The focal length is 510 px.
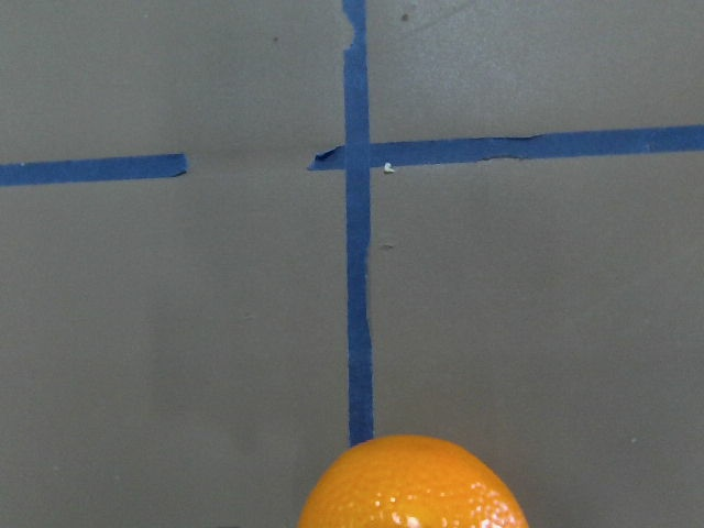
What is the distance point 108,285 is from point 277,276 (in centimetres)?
7.3

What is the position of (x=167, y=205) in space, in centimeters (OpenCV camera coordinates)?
(-7.9, -2.4, 21.6)

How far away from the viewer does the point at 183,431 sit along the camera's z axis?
208 mm

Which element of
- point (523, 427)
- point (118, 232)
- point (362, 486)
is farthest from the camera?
point (118, 232)

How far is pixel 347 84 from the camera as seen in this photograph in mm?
211

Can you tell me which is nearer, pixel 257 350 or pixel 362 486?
pixel 362 486

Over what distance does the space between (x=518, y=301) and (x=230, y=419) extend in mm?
124

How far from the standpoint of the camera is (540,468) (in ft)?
0.630

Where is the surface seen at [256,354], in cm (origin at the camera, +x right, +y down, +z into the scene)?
(-3.9, 3.8, 20.7)

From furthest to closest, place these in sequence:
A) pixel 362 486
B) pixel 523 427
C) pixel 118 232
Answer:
pixel 118 232, pixel 523 427, pixel 362 486

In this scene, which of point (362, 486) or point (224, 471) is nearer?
point (362, 486)

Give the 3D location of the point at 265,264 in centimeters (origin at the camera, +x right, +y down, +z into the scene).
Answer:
(-3.6, 0.1, 20.9)

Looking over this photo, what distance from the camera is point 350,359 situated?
203 mm

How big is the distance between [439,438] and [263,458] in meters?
0.070

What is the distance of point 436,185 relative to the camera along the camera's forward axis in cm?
20.4

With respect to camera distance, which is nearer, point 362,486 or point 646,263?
point 362,486

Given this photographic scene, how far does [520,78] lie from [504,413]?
0.132 meters

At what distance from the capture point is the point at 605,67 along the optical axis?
201 mm

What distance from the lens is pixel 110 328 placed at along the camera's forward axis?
0.214 metres

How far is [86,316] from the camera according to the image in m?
0.216

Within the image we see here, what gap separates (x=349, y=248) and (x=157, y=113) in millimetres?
102

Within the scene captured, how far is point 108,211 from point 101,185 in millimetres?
12

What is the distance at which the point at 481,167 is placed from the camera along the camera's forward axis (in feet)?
0.666
